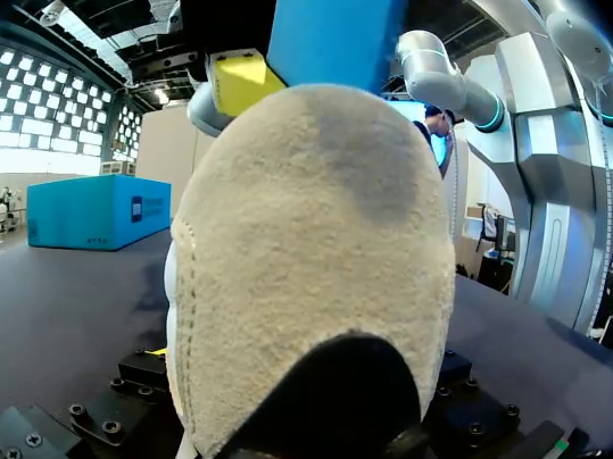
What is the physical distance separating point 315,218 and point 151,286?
0.827 ft

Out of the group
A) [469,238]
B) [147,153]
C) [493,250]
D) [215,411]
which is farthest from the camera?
[469,238]

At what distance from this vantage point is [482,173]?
8.033ft

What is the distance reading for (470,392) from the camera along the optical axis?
2.43 inches

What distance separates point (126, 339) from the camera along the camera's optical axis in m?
0.12

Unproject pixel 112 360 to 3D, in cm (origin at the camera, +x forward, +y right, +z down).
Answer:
(9.7, -12.3, 8.0)

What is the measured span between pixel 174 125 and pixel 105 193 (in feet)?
7.78

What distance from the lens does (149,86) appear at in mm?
4068

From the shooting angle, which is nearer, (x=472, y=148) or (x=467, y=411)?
(x=467, y=411)

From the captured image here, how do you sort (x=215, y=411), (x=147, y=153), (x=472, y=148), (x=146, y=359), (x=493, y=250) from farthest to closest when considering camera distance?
(x=147, y=153), (x=493, y=250), (x=472, y=148), (x=146, y=359), (x=215, y=411)

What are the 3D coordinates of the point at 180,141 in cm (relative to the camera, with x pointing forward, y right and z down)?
(217.8, -131.7, -96.1)

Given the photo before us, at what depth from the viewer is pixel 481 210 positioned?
239.9 centimetres

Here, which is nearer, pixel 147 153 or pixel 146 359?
pixel 146 359

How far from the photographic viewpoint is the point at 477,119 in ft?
1.53

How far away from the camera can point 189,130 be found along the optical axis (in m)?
2.17

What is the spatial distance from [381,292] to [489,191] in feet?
10.69

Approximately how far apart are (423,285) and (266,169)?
4.8 cm

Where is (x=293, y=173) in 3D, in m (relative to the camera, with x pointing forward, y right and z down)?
(0.054, -0.003, -0.013)

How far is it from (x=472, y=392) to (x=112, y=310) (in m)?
0.26

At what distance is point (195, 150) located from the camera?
2.21m

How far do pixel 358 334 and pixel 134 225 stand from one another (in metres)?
0.53

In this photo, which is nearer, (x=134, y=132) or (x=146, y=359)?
(x=146, y=359)

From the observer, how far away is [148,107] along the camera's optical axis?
4.41 meters
